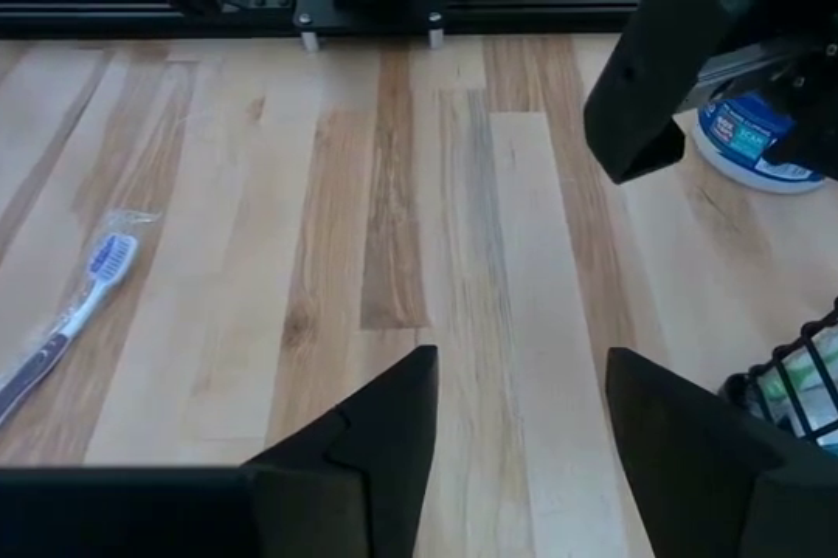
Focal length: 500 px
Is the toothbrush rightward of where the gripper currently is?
No.
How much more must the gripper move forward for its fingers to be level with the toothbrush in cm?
17.9
